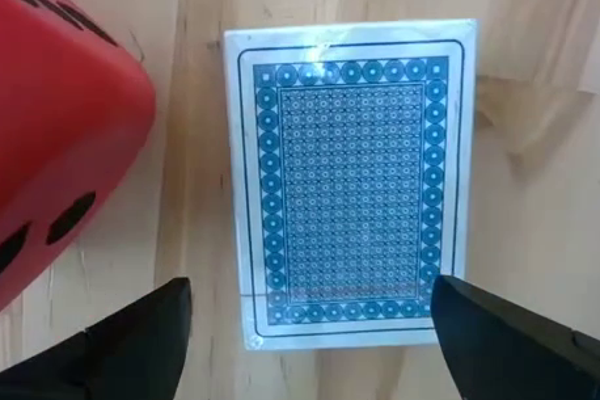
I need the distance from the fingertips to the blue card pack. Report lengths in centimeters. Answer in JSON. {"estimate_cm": 3.2}
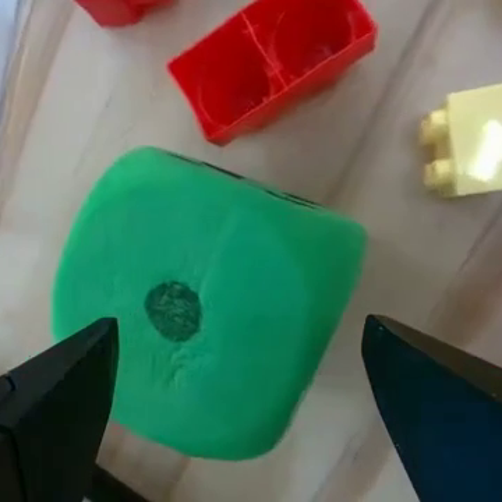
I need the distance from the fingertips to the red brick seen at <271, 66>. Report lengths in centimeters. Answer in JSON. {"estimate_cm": 9.6}
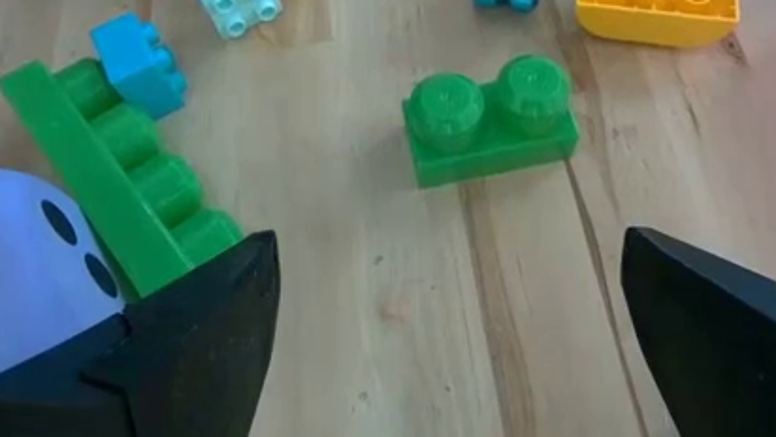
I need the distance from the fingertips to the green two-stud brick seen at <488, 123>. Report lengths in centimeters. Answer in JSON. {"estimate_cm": 12.3}
